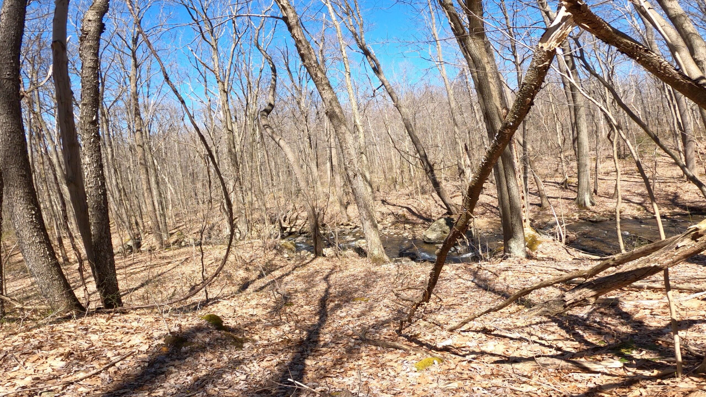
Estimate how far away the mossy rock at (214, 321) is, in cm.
474.2
